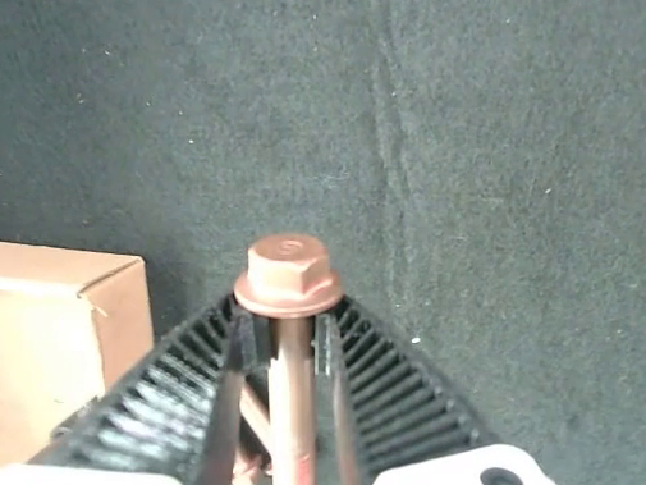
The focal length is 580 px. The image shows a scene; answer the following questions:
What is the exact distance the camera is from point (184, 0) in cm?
25.7

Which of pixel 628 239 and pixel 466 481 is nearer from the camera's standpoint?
pixel 466 481

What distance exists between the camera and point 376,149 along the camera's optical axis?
0.229m

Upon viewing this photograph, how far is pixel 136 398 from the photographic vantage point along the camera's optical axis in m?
0.096

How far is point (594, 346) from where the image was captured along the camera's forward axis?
0.672 feet

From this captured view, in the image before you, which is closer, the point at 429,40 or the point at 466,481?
the point at 466,481

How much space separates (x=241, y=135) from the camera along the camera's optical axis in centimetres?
25.5

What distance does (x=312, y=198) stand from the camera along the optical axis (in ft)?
0.803

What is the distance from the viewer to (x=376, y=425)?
9.2 centimetres

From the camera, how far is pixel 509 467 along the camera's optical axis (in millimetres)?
81

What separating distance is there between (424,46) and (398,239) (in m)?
0.075

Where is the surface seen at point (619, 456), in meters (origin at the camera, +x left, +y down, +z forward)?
(-0.108, 0.077, 0.207)

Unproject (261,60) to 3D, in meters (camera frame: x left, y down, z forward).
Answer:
(0.026, -0.077, 0.245)

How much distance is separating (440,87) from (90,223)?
0.628 feet

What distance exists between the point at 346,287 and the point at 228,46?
11.6 centimetres

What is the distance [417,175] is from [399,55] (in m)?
0.046

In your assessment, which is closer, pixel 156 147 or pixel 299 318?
pixel 299 318

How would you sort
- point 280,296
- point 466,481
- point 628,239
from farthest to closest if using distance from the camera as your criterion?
point 628,239, point 280,296, point 466,481

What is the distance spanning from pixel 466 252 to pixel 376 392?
0.132m

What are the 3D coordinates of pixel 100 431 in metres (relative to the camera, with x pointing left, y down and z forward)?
(0.034, 0.029, 0.090)

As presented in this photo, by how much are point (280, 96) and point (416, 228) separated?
80 mm

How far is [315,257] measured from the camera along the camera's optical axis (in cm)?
11.9

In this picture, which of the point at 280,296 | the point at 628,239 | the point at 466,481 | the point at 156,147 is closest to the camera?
the point at 466,481
